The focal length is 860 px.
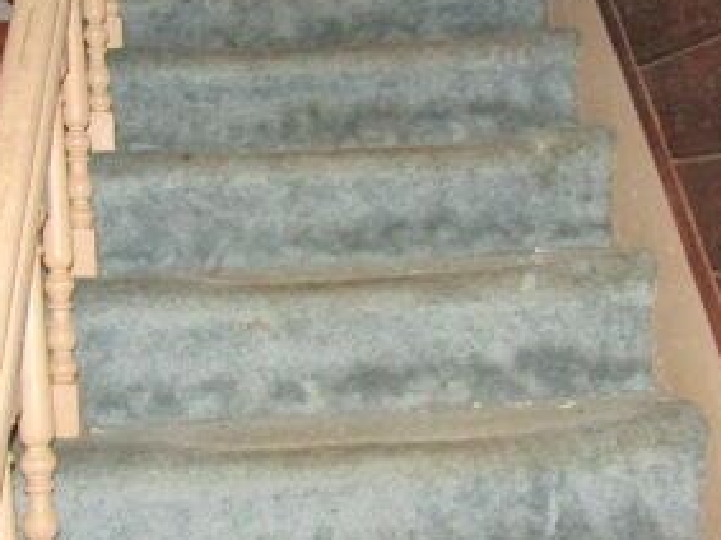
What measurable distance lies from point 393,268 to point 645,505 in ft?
1.77

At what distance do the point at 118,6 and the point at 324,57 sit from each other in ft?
1.63

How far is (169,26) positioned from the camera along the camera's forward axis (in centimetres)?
185

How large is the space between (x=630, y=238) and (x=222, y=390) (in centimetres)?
71

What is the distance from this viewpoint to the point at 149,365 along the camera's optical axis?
130 centimetres

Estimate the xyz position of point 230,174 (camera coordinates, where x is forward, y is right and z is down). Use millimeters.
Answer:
(1461, -222, -164)

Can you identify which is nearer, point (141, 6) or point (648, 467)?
point (648, 467)

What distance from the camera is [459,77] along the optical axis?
165cm

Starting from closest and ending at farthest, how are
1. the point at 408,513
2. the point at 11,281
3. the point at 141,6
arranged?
1. the point at 11,281
2. the point at 408,513
3. the point at 141,6

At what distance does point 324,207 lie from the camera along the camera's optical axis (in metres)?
1.49

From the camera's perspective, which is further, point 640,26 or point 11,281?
point 640,26

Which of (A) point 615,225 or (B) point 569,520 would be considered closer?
(B) point 569,520

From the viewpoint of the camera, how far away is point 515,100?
65.1 inches

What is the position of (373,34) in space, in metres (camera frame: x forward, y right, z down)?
(1.88, 0.03, -0.52)

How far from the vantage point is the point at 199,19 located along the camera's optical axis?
1848 mm

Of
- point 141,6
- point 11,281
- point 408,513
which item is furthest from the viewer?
point 141,6

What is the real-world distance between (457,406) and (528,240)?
0.34m

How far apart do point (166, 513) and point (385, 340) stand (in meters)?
0.41

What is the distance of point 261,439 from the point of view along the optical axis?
1.25 m

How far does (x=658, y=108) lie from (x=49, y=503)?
3.33 ft

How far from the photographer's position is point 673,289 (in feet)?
4.18

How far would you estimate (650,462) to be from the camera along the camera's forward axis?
1.19 m

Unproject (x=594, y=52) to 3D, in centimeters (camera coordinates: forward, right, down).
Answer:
(155, 42, -40)
